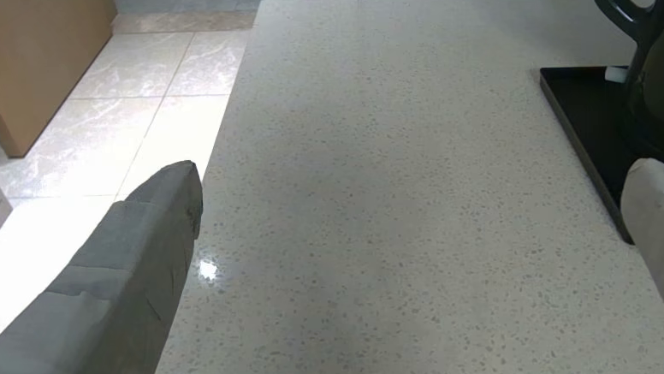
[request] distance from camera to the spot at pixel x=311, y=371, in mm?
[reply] around 352 mm
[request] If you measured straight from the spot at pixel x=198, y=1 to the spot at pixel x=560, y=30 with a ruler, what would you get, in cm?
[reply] around 266.9 cm
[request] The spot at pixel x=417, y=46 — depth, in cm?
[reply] around 66.8 cm
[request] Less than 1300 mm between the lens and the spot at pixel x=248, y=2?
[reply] no
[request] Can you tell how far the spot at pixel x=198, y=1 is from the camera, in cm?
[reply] around 302.0 cm
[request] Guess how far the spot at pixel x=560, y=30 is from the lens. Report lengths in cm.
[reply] around 67.1 cm
